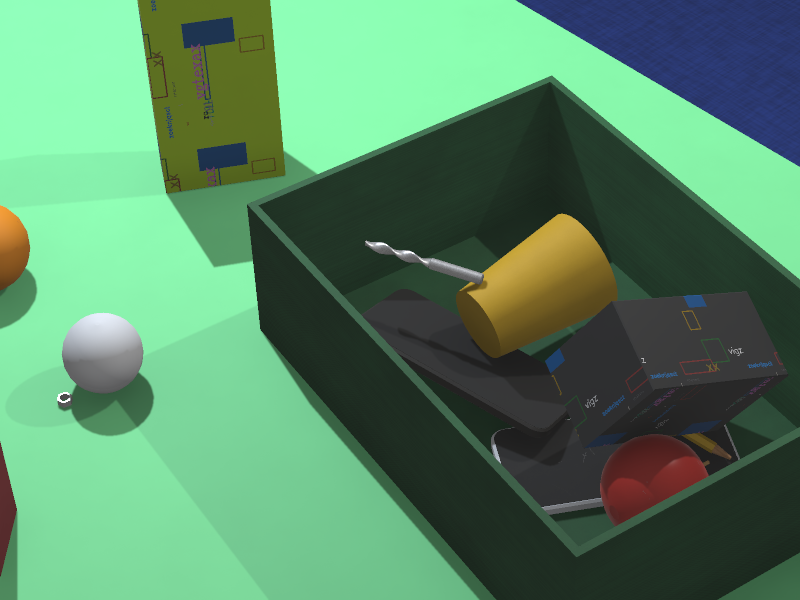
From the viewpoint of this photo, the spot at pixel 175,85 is 148 cm away.
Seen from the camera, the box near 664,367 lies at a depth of 120 cm.
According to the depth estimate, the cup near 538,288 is 133 cm from the camera.
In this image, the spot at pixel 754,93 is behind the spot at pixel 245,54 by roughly 154 cm.
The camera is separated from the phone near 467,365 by 134 cm.
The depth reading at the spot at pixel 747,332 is 126 cm.
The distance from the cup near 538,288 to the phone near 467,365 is 7 cm.
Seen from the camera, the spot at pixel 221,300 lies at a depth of 145 cm.
